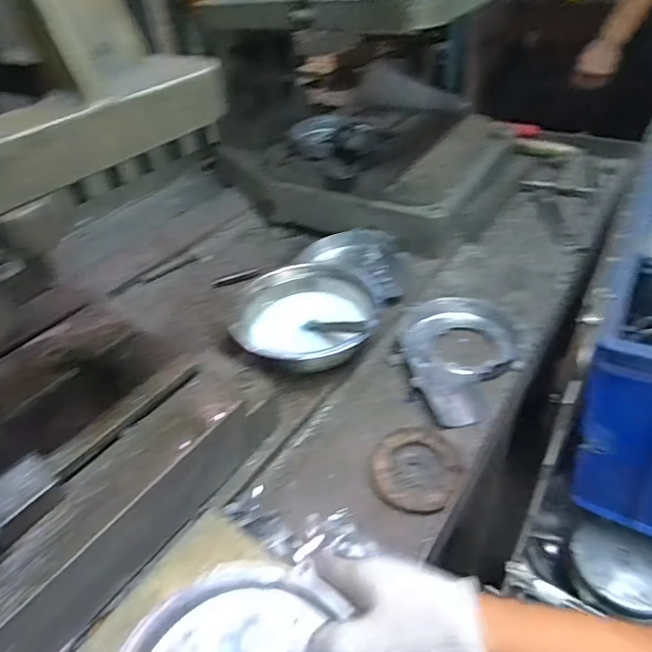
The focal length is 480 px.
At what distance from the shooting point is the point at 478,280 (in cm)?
75.7

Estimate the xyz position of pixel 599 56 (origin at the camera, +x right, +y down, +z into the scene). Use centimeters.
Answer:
(78.4, -77.7, 138.2)

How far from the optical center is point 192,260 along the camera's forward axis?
34.51 inches

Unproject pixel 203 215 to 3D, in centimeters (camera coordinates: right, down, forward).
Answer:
(-25.8, -23.3, 99.0)

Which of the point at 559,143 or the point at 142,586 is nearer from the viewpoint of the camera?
the point at 142,586

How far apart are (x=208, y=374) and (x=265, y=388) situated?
6.5 cm

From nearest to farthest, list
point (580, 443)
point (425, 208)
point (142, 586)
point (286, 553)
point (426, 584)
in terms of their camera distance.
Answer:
point (426, 584), point (142, 586), point (286, 553), point (580, 443), point (425, 208)

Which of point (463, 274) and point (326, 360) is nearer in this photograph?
point (326, 360)

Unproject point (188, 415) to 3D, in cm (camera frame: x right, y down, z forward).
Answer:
(-13.6, 8.9, 47.1)

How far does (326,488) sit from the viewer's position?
50.6cm

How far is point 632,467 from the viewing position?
58.3 centimetres

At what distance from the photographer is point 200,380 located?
0.511 m

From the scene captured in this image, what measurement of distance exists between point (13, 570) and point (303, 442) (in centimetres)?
29.0

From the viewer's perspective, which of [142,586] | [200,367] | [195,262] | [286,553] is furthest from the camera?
[195,262]

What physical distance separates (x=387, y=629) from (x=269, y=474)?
276mm

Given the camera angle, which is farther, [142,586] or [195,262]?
[195,262]

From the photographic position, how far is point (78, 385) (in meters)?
0.501

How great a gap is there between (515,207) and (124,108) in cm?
82.9

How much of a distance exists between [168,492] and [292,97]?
85.7 centimetres

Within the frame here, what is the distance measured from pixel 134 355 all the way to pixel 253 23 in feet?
1.620

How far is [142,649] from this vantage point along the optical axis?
0.936 ft

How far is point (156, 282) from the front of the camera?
0.820 metres

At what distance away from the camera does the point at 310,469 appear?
0.523m
